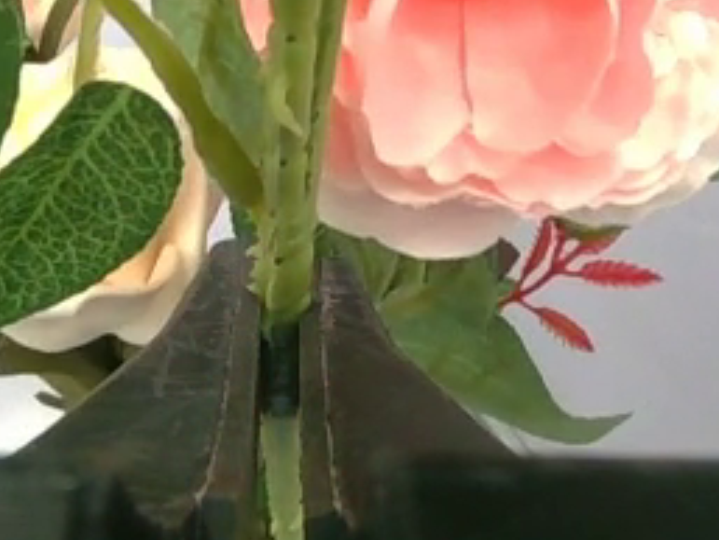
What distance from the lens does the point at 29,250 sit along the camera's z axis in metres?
0.12

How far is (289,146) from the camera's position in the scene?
111 mm

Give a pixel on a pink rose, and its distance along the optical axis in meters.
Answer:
(563, 15), 0.122 meters

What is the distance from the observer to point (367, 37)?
12.1cm

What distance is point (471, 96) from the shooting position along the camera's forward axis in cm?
12.3

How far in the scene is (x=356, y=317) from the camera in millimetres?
117

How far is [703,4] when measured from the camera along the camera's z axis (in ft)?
0.42

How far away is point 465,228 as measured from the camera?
0.447 feet

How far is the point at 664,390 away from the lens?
0.46m

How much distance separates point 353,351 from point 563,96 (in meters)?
0.04

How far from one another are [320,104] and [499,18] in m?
0.03

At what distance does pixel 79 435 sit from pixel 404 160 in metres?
0.05

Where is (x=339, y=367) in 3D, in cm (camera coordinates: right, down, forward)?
(-0.2, 0.9, 10.2)

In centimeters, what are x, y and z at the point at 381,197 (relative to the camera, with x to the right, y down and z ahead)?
(0.3, -0.9, 13.2)
